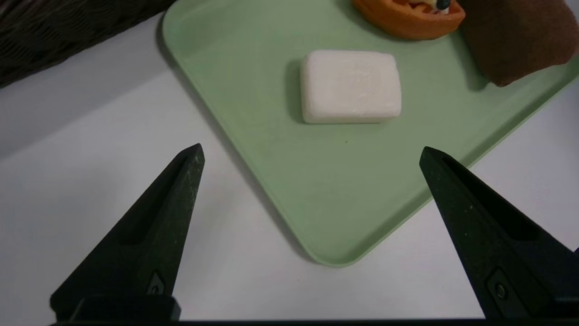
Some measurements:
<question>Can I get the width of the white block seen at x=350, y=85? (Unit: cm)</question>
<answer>The white block seen at x=350, y=85 is roughly 6.3cm across.</answer>
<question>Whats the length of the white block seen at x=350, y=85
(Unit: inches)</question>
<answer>The object referred to as the white block seen at x=350, y=85 is roughly 3.5in long.</answer>
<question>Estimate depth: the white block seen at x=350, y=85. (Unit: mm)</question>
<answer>The white block seen at x=350, y=85 sits 248mm from the camera.</answer>
